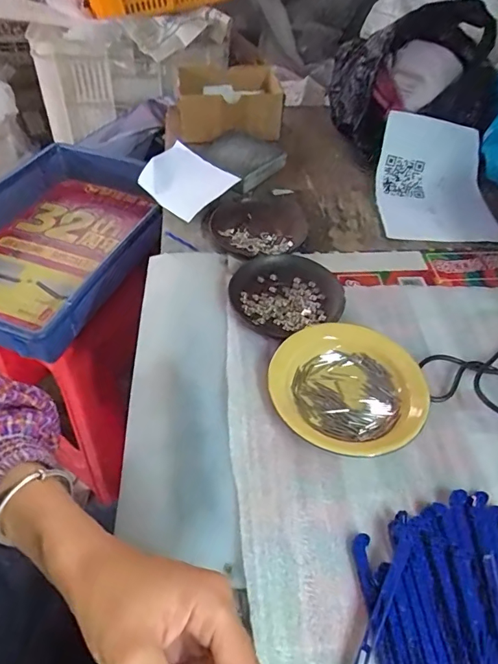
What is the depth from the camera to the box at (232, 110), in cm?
76.3
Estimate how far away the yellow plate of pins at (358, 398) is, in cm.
40.8
